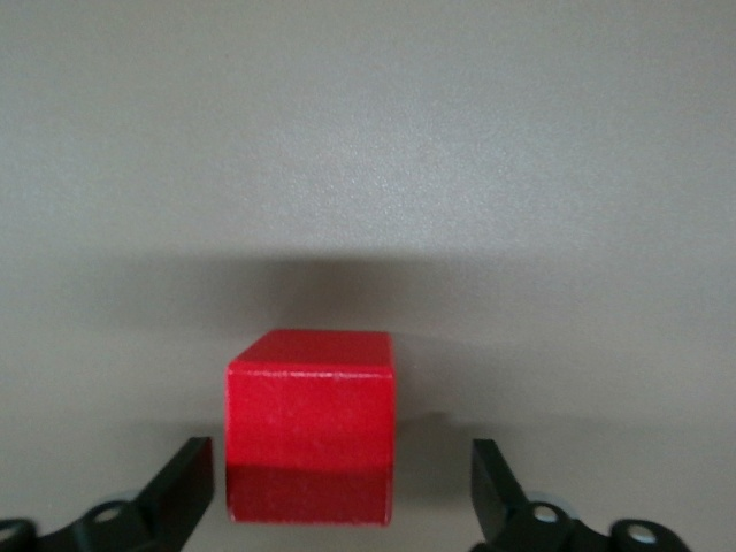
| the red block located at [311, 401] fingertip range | 0.052 metres |
